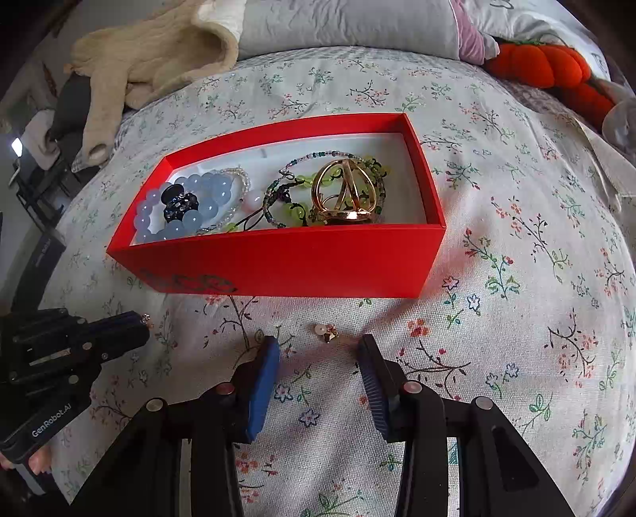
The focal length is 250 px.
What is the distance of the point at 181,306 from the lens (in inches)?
5.74

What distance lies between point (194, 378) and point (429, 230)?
13.6 cm

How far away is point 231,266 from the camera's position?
109 millimetres

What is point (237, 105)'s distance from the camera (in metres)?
0.313

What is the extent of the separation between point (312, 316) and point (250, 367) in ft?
0.157

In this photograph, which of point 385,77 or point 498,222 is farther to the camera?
point 385,77

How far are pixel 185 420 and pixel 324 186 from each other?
11.8 centimetres

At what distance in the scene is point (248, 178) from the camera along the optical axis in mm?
137

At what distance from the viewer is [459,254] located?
0.131 m

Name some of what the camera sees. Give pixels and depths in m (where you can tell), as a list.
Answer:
- grey pillow (350, 24)
- red box (278, 262): 0.102 m
- small gold earring (145, 318): 0.145 m
- blue bead bracelet (186, 207)
- beige blanket (151, 59)
- orange plush (548, 67)

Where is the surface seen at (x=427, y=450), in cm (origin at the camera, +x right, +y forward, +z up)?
(2.8, 4.9, -4.5)

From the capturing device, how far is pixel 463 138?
8.17 inches

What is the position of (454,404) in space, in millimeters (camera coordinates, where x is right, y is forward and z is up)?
(47, 68, -43)

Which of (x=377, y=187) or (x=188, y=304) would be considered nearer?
(x=377, y=187)

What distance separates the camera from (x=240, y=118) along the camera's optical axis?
11.94 inches

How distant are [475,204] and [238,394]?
0.601ft

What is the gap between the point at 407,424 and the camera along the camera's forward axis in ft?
0.205

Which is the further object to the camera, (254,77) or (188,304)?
(254,77)
